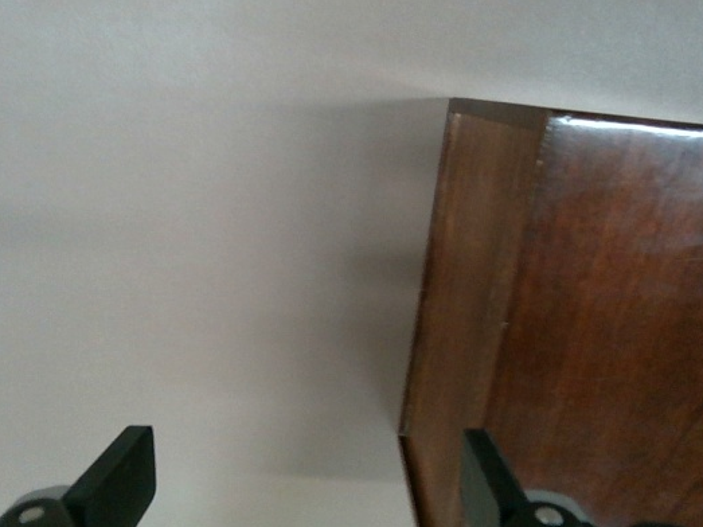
The box near x=604, y=334 is how far from the camera (m)?
I'd say 0.289 m.
How far does point x=215, y=217 lie from the point of view of this shot (m)?
Its depth is about 0.475 m.
Which is the more distant of point x=246, y=281 and point x=645, y=452?
Farther: point x=246, y=281
Determine the distance from point x=10, y=485 to the box near x=604, y=334. I need it in m.
~0.616 m
What's the spatial distance between point x=114, y=524 and point x=215, y=217 (m)?
Roughly 0.373 m in a straight line.
At what distance from the camera does point x=65, y=124 appear (m)?
Maybe 0.444 m.
